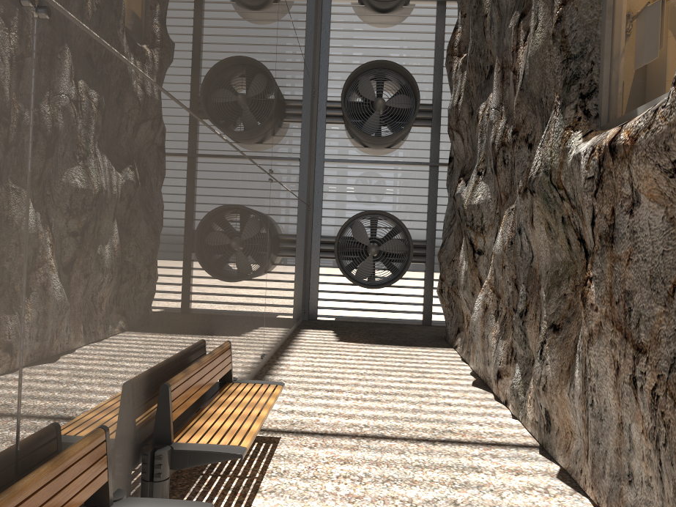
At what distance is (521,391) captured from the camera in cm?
651

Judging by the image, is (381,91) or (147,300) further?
(381,91)

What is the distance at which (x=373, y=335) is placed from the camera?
40.5ft

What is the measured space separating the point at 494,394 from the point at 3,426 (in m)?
6.25

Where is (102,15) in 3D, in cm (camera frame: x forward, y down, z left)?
(295, -109, 108)

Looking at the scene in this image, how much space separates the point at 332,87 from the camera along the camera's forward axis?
14.7 meters

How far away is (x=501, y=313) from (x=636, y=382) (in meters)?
3.94

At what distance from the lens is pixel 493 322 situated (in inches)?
306

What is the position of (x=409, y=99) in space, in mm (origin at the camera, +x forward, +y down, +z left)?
(13673, -3243, -1509)

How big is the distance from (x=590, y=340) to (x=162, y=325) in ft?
8.99

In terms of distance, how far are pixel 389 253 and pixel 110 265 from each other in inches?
458

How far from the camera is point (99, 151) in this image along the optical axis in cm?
299

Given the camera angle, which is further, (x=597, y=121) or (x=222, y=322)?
(x=222, y=322)

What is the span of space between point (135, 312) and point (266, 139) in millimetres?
4704

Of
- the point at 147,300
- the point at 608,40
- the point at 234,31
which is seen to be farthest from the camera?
the point at 234,31

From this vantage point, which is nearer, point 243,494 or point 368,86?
point 243,494

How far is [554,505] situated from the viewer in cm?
431

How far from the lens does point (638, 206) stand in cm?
376

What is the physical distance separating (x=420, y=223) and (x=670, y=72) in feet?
33.2

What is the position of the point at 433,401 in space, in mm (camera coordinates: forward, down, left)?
(7165, 1622, -1054)

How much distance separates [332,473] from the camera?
185 inches

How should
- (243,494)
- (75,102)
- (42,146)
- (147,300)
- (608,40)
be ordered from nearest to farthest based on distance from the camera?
(42,146) < (75,102) < (147,300) < (243,494) < (608,40)

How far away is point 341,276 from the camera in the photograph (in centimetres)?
1448
